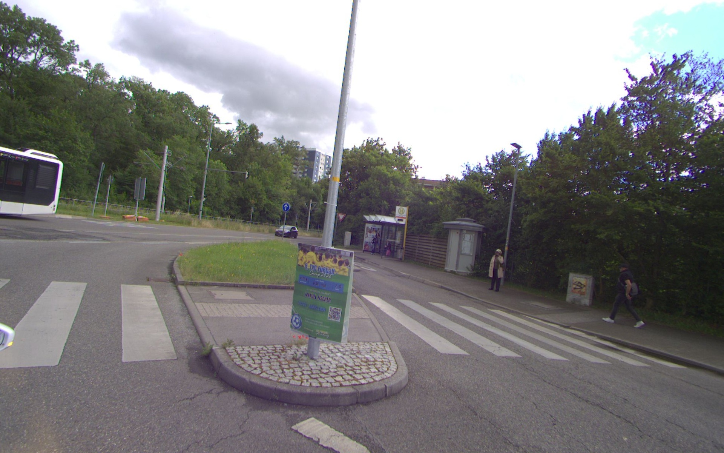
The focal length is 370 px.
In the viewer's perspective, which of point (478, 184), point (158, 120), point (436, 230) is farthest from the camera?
point (158, 120)

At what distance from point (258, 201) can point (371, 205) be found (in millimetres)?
50131

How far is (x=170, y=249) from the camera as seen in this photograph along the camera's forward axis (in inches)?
549

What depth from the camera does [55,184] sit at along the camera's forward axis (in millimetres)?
17737

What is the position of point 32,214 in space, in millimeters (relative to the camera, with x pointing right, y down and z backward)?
(-15003, -966, -16848)

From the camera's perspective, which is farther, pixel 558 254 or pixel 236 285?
pixel 558 254

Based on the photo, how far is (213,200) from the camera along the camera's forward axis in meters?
70.2

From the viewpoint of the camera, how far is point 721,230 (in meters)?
12.4

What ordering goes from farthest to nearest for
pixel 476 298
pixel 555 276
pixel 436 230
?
pixel 436 230 → pixel 555 276 → pixel 476 298

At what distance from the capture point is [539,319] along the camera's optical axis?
10.7 meters

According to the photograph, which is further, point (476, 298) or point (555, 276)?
point (555, 276)

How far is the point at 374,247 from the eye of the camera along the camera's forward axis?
1104 inches

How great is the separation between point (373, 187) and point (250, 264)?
2189 cm

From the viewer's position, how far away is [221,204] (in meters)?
72.8

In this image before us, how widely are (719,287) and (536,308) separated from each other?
7.15 m

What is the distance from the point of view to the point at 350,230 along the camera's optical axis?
35035mm

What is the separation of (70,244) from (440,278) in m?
13.2

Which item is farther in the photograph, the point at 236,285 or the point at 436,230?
the point at 436,230

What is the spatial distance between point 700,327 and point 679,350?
15.6 ft

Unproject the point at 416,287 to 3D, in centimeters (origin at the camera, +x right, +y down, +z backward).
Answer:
(191, 176, -1354)

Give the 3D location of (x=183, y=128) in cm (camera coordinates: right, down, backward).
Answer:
(-3319, -1911, -6872)

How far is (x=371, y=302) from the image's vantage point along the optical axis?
8965mm

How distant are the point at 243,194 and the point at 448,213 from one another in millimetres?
62577
